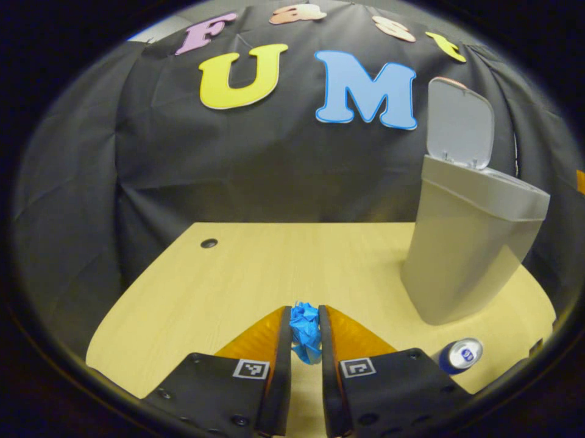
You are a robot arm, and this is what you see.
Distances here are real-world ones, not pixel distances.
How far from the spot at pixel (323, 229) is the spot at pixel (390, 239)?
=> roughly 221 mm
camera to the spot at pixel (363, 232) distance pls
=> roughly 600 mm
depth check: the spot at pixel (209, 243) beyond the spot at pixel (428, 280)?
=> yes
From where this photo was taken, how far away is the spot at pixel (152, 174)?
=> roughly 664 mm
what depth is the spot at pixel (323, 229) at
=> roughly 630 mm
